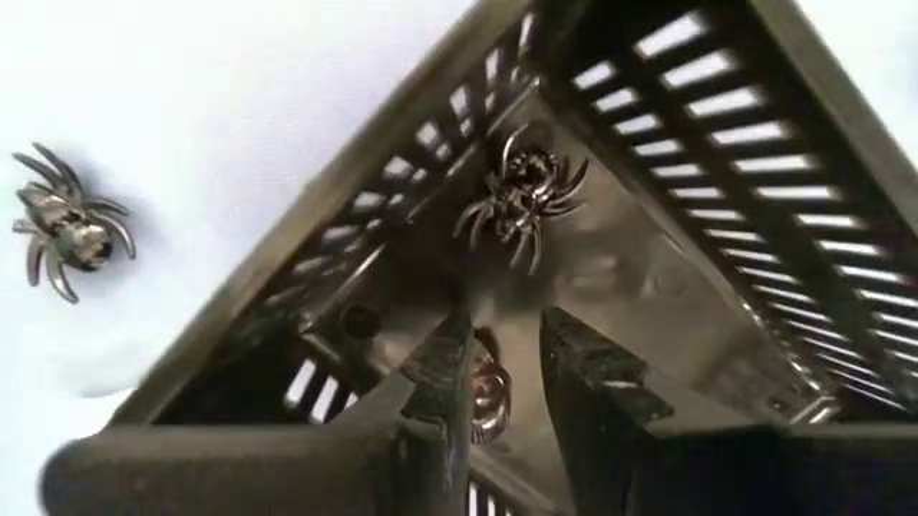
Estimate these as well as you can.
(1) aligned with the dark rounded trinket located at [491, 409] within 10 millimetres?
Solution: no
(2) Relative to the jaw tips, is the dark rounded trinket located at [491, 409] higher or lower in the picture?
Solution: The dark rounded trinket located at [491, 409] is lower in the picture.
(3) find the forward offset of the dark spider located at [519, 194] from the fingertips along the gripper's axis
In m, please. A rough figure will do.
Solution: 0.01 metres in the pointing direction.
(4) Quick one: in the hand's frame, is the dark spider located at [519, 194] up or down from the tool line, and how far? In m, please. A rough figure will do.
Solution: Shift 0.03 metres up.
